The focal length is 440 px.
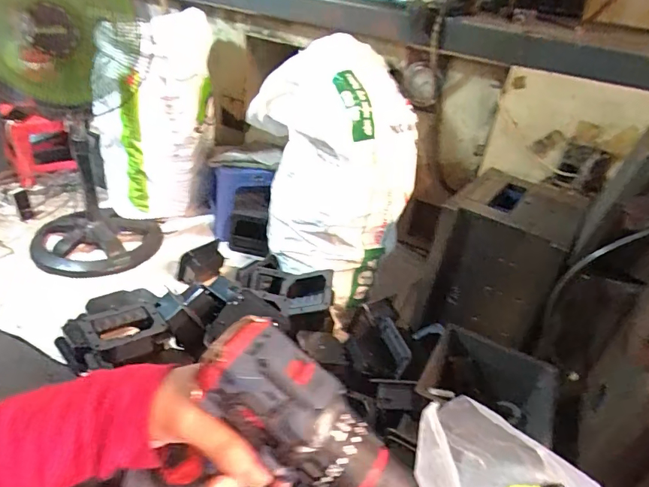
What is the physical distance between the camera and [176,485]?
0.320 meters

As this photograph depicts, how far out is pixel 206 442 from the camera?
0.269 metres

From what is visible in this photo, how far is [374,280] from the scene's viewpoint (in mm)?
1267

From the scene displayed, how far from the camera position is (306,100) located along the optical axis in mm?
1230

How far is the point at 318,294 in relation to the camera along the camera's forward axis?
1.147 metres

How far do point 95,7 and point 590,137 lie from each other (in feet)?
5.478

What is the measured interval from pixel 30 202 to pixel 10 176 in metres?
0.296

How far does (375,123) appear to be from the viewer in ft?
4.043

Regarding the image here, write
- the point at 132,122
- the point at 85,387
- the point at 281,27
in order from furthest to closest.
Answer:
the point at 281,27
the point at 132,122
the point at 85,387

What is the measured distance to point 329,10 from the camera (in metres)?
1.666

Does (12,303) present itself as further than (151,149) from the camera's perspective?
No

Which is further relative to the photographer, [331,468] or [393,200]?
[393,200]

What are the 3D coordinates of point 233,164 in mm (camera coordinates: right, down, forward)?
(-335, -288, 1619)

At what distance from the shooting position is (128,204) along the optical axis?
178.6 centimetres

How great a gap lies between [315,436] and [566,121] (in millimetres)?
1193

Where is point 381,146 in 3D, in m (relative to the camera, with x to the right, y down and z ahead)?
(0.159, -0.270, 1.234)

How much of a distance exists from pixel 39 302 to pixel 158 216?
581mm

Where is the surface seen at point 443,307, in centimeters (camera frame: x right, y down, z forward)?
(32.5, 17.5, 120.5)

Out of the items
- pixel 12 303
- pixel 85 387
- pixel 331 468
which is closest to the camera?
pixel 331 468

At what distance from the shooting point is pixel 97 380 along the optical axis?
1.016 ft

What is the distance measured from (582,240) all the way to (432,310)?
432 millimetres

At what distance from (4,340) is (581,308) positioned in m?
1.383

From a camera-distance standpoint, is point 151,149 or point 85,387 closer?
point 85,387
